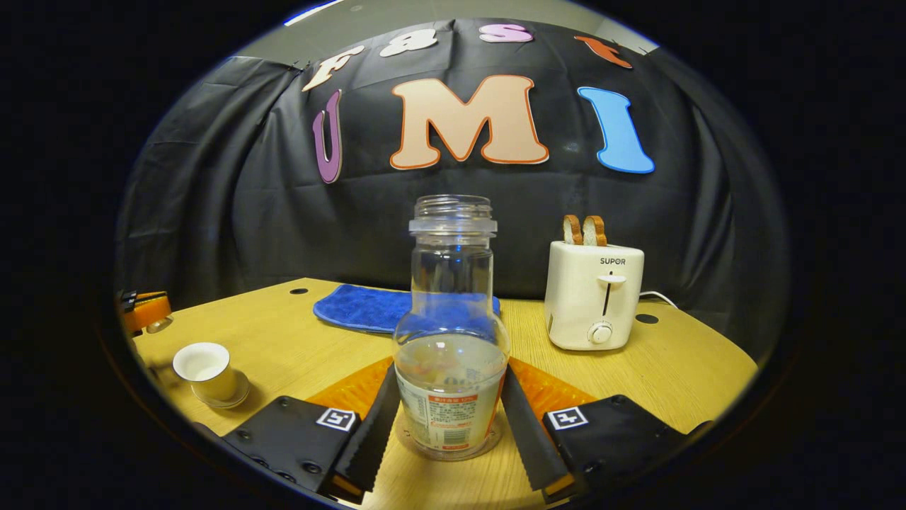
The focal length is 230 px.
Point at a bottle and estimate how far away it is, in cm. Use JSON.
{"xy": [451, 346], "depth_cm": 9.1}
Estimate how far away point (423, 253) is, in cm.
9.4
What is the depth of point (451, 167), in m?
0.485
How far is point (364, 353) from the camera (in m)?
0.280
